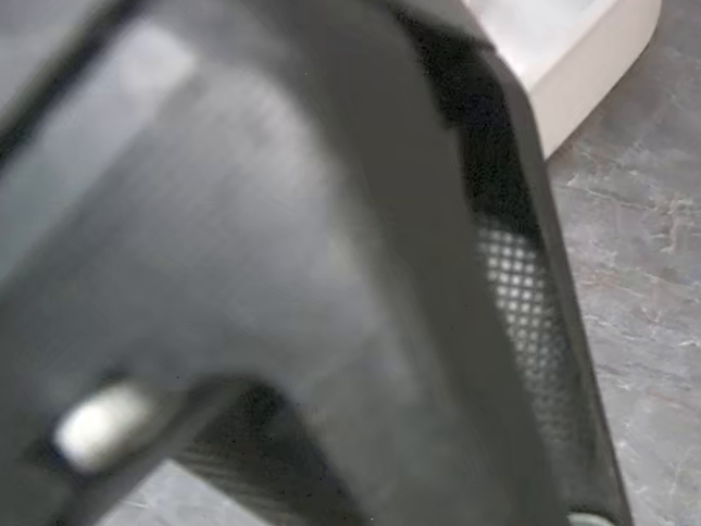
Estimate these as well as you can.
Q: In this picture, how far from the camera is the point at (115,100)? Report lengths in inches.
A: 1.7
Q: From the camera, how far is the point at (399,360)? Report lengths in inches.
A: 1.8
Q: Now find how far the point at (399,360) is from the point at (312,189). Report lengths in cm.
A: 1.1
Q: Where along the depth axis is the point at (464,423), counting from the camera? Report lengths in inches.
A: 1.9
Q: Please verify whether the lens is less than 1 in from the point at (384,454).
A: Nope
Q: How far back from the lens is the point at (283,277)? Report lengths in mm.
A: 45
